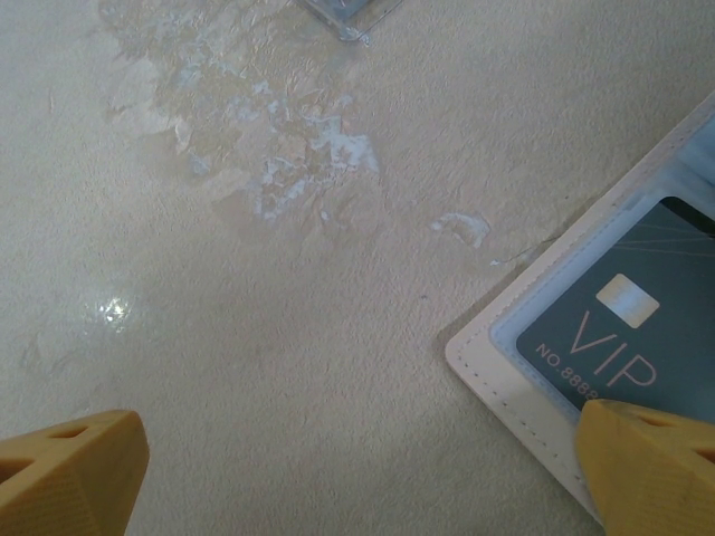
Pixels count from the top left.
If you stretched a string from point (403,32) straight to point (495,222), how long would it be? Reply in plain English. The segment joining point (403,32) and point (495,222) has a length of 73 millimetres.
Which sits closer to the camera, point (496,240) or point (35,298), in this frame? Reply in plain English. Between point (35,298) and point (496,240), the nearer to the camera turns out to be point (496,240).
From where the camera is, is point (361,176) the more distant one compared to point (142,50)? No.
Which is nearer in depth, point (675,352) or point (495,222)? Reply in plain English. Between point (675,352) and point (495,222), the lens is nearest to point (675,352).
Now find how far point (361,176) is from point (142,50). Reply in plain English. From point (142,50) to point (361,176) it is 110 millimetres.
Depth reading at point (403,32)? Reply in plain English. Point (403,32) has a depth from the camera of 143 millimetres.
How much is the distance from point (675,352) to point (496,240)? Reply in plain English. Point (675,352) and point (496,240) sit about 47 millimetres from each other.
